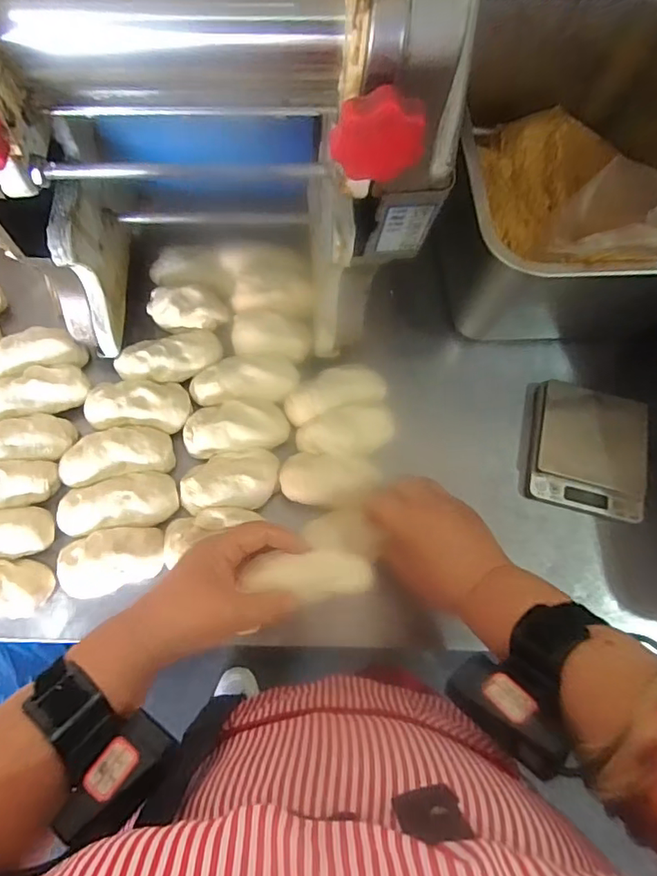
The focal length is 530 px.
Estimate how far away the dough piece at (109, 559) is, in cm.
47.2
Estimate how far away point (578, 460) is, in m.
0.516
